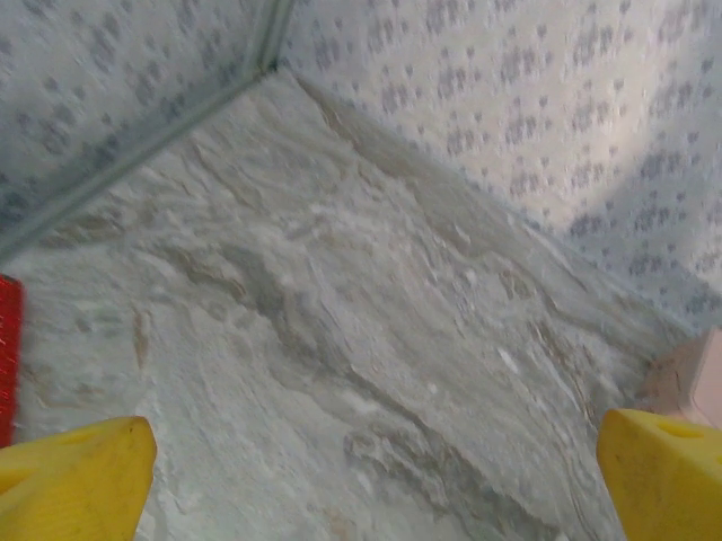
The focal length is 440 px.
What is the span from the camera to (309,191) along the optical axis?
1.689ft

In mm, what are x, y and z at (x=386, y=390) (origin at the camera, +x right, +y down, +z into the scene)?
(18, 110, 410)

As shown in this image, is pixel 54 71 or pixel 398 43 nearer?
pixel 54 71

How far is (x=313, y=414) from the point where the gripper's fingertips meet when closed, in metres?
0.29

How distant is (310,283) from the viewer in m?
0.44

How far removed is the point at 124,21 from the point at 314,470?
413 millimetres

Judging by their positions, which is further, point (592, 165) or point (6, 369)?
point (592, 165)

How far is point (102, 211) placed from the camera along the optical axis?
15.38 inches

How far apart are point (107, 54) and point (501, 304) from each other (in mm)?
484

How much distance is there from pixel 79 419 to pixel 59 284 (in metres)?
0.11

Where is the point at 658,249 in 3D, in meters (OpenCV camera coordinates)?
(0.438, -0.033, 0.658)

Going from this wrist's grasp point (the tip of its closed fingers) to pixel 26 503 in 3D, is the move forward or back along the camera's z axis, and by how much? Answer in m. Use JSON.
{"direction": "back", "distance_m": 0.032}

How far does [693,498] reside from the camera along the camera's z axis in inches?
2.63

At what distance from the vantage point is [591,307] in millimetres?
619

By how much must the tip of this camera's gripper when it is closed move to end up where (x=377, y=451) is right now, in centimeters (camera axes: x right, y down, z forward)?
(0.8, 11.7, 28.0)

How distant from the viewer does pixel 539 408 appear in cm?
47.4

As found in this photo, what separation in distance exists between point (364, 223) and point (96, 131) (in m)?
0.29

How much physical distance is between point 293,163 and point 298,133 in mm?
59

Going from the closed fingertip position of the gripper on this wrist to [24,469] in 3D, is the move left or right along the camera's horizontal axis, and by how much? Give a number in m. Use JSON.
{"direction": "left", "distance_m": 0.056}

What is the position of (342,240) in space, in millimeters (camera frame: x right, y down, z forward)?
(-27, -34, 492)

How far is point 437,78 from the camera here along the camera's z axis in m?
0.61

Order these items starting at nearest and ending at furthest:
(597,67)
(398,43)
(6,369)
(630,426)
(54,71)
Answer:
(630,426) < (6,369) < (54,71) < (597,67) < (398,43)

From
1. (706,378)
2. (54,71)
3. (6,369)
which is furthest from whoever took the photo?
(706,378)

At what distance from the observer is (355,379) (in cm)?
40.3

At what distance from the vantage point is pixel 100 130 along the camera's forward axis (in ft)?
1.43

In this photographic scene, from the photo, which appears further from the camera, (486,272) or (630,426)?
(486,272)
